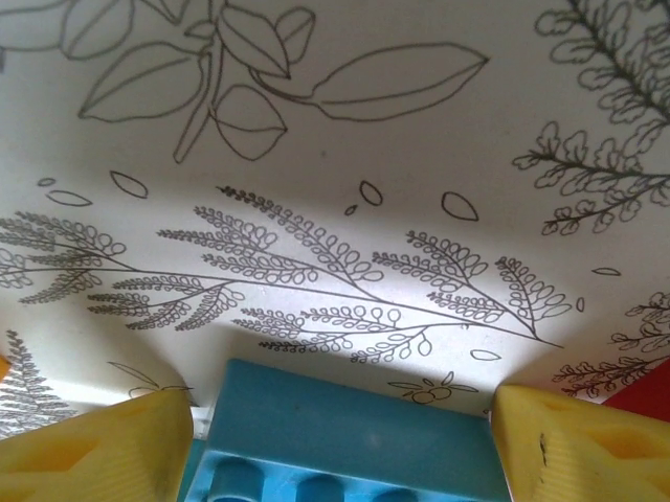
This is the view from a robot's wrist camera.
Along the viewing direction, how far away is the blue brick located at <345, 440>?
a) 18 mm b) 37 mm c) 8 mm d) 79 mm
d
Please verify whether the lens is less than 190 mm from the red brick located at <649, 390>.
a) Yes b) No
a
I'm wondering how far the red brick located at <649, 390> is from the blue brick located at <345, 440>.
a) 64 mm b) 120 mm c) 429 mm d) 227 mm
a
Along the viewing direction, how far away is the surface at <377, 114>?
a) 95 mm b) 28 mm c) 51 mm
c
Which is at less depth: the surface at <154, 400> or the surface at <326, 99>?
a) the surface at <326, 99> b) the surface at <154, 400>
a
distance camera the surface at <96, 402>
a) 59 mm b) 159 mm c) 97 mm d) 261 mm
c
